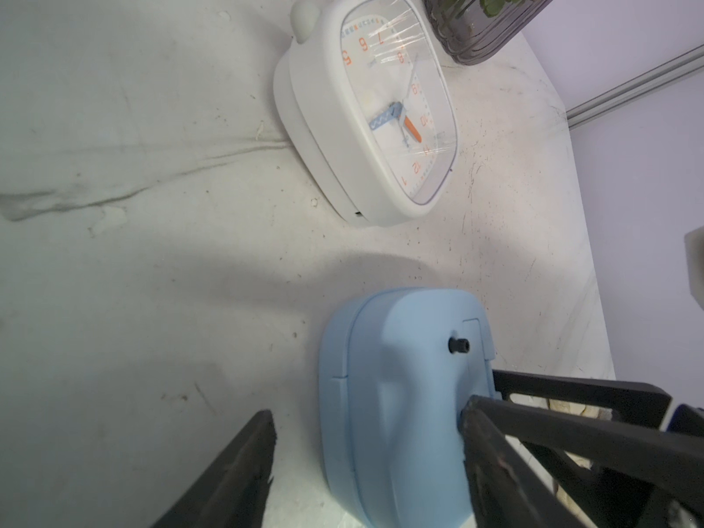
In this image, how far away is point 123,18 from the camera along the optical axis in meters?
0.107

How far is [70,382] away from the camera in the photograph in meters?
0.084

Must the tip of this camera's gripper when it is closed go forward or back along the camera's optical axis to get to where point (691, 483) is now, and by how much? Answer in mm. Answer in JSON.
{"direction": "back", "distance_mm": 21}

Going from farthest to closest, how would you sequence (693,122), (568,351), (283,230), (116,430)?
(693,122)
(568,351)
(283,230)
(116,430)

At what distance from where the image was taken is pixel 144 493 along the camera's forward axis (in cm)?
9.0

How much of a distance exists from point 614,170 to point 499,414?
743 millimetres

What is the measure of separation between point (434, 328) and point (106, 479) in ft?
0.368

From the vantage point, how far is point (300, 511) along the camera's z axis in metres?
0.116

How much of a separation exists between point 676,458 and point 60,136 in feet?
0.645

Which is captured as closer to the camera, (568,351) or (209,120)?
(209,120)

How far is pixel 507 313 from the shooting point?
262 mm

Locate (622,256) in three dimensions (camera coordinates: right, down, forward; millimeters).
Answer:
(555, -14, 568)

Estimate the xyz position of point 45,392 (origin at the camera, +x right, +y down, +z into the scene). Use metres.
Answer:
(-0.078, 0.031, 0.082)

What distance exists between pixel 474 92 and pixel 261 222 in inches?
11.25

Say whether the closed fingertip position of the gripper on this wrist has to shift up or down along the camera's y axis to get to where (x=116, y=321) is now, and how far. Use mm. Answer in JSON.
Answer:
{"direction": "up", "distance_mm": 33}

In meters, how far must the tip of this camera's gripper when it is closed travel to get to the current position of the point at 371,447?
0.015

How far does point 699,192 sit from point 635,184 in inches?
3.73

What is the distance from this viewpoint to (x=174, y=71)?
115 mm

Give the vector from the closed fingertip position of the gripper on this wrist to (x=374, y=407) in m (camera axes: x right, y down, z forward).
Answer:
(0.001, -0.002, 0.010)

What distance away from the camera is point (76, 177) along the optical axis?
0.303 feet

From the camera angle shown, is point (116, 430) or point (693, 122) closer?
point (116, 430)

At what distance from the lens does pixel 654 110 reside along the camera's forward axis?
0.557 metres

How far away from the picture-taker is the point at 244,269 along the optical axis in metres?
0.118

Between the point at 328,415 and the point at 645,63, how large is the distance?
846 mm

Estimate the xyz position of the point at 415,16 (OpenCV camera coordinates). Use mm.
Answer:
(33, -117, 147)

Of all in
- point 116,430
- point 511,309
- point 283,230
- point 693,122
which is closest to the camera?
point 116,430

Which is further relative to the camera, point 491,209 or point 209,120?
point 491,209
